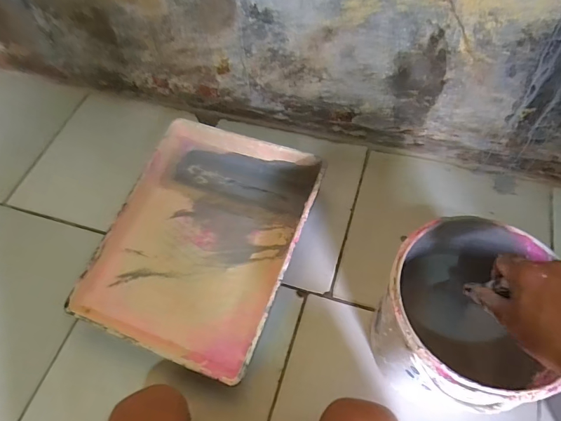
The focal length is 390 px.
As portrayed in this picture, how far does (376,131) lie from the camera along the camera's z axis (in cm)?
71.9

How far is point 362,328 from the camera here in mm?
567

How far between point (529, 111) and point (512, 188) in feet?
0.50

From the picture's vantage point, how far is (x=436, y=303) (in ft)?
1.65

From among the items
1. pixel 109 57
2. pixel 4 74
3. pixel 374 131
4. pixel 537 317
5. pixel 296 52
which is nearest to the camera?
pixel 537 317

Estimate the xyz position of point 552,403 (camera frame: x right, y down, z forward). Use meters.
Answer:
(0.348, 0.248, 0.504)

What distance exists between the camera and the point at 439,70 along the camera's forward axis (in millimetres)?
576

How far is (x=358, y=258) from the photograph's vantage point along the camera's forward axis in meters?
0.62

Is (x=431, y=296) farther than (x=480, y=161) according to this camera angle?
No

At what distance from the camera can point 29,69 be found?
0.93 meters

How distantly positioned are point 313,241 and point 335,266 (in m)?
0.06

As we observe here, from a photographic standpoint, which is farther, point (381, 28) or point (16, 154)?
point (16, 154)

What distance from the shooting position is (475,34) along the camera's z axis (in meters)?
0.52

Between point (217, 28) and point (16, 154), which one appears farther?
point (16, 154)

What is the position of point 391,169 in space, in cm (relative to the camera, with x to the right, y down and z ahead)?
(20.2, -7.5, 71.6)

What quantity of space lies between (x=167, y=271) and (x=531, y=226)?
587mm

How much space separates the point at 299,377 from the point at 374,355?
4.24 inches

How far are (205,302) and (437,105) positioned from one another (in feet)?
1.55

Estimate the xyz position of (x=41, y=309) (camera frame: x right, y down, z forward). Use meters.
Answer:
(-0.408, 0.168, 0.673)

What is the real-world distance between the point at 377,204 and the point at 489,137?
209 millimetres

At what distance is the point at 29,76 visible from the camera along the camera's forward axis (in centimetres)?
94.7

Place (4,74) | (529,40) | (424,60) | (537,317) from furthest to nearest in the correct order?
(4,74)
(424,60)
(529,40)
(537,317)

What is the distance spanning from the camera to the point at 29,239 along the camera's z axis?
678 millimetres
